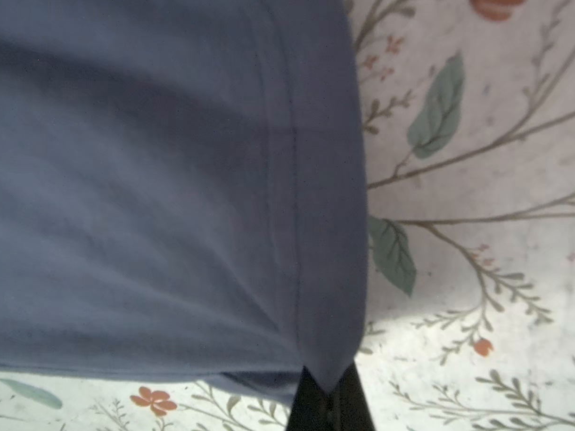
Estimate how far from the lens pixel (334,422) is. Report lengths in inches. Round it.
3 in
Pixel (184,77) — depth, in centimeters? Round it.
8 cm
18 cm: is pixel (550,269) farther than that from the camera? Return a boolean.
False
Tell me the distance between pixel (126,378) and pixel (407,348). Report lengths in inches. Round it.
4 in
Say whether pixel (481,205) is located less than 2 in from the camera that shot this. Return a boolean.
False
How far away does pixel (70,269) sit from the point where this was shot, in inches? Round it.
4 in
